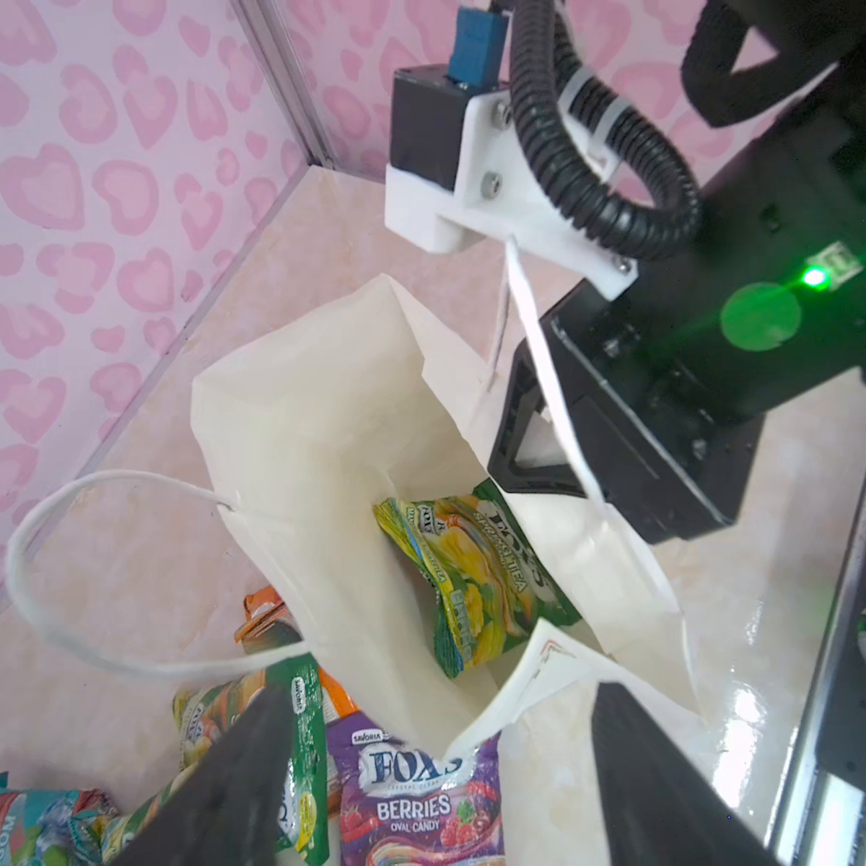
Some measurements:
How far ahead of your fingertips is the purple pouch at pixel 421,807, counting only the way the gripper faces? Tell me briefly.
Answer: Close to 13.4 centimetres.
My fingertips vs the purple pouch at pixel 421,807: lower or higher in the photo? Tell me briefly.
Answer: The fingertips are higher in the photo.
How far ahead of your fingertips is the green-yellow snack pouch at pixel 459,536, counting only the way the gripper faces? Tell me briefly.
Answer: Close to 23.3 centimetres.
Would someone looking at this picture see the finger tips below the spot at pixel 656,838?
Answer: No.
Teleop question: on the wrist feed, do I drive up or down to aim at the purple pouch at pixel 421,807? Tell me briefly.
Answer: Move the hand down.
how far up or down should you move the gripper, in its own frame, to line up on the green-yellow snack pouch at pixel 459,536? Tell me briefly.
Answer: The gripper should go 14.2 centimetres down.
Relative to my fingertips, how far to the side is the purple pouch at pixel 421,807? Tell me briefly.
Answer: 1.0 centimetres left, more or less.
